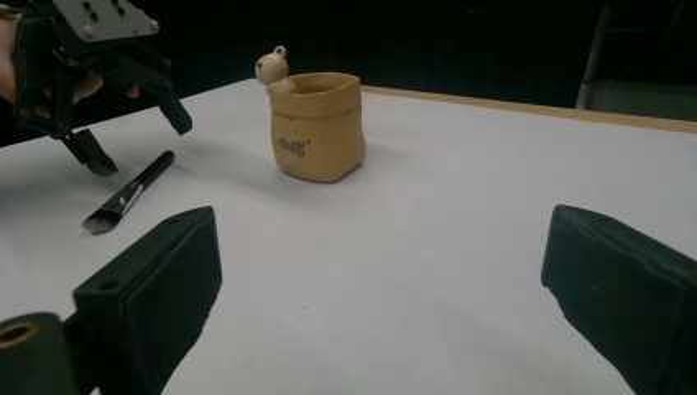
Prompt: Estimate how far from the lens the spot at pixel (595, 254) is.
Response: The spot at pixel (595, 254) sits about 72 millimetres away.

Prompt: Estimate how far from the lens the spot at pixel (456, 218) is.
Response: The spot at pixel (456, 218) sits about 253 millimetres away.

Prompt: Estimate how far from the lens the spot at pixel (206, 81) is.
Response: The spot at pixel (206, 81) sits about 1113 millimetres away.

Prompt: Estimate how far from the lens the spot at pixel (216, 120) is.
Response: The spot at pixel (216, 120) sits about 490 millimetres away.

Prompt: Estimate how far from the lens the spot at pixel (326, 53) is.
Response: The spot at pixel (326, 53) sits about 1613 millimetres away.

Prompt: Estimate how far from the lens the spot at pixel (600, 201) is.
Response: The spot at pixel (600, 201) sits about 255 millimetres away.

